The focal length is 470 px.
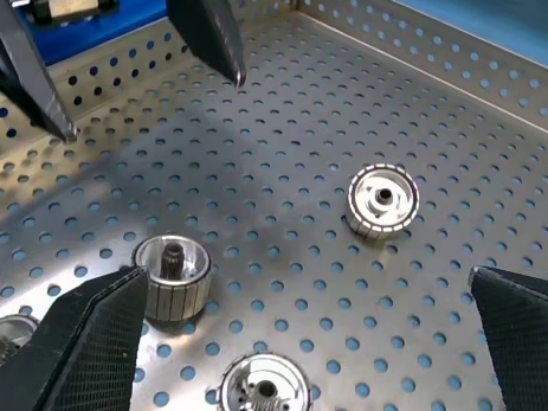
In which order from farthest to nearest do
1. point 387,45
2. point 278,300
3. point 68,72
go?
1. point 387,45
2. point 68,72
3. point 278,300

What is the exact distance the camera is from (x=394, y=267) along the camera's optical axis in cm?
24.6

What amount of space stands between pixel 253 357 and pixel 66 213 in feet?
0.44

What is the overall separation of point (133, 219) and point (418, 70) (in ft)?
0.84

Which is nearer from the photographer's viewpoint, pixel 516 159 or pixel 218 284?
pixel 218 284

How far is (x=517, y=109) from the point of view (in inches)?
13.56

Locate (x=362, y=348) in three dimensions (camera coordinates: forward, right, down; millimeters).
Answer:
(212, 41, 66)

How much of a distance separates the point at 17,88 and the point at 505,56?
325mm

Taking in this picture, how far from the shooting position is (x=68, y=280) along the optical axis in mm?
219

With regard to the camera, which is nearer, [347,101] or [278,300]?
[278,300]

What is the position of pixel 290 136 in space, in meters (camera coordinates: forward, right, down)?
(0.307, 0.011, -0.044)

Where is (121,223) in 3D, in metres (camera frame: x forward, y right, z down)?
(0.245, -0.082, 0.010)

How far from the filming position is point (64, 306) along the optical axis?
0.248 feet

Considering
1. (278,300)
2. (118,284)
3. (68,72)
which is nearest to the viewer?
(118,284)

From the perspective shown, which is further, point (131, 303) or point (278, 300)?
point (278, 300)

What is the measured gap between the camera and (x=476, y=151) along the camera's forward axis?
31.5 cm

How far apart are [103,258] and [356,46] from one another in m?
0.27

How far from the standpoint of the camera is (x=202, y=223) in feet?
0.82

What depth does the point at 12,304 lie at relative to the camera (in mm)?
206

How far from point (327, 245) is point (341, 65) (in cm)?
17.8

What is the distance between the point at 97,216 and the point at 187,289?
81 millimetres

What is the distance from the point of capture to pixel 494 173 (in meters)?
0.30

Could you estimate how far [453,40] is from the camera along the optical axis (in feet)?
1.17
